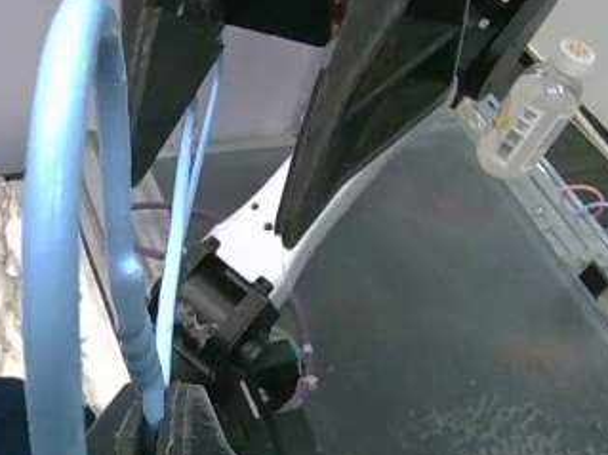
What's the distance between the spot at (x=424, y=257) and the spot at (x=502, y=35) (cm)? Looks like 31.8cm.
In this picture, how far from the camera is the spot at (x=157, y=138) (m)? Its depth is about 0.230m.
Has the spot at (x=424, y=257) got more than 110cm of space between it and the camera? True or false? False
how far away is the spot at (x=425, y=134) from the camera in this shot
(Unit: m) Its depth is about 0.953m.
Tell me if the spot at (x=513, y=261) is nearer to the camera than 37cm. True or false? False
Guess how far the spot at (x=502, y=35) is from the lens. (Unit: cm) 52.3cm or so.
